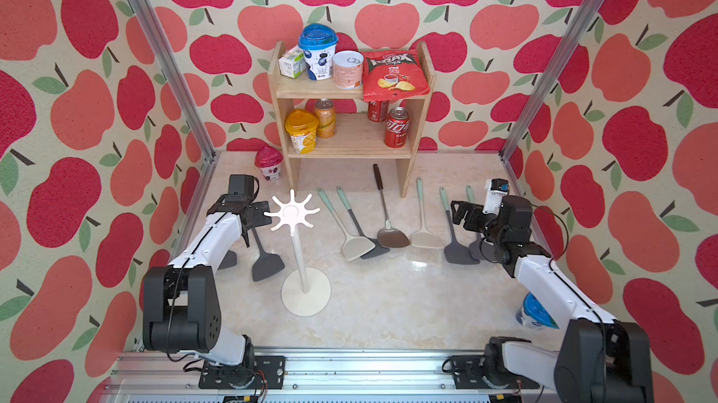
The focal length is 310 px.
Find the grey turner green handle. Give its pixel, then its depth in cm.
(457, 255), 92.5 cm
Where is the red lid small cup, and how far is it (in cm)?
(269, 158), 108.6 cm
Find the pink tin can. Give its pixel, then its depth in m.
(347, 65), 0.745 m
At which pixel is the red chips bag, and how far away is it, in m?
(387, 76), 0.760 m
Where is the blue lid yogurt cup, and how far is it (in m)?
(318, 41), 0.750 m
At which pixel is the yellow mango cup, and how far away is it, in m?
(301, 124), 0.866 m
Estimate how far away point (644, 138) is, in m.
0.691
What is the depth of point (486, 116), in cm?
115.2
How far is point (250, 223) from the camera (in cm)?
70.2
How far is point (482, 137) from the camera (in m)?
1.227
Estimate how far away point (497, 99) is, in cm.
109.3
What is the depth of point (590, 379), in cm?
41.1
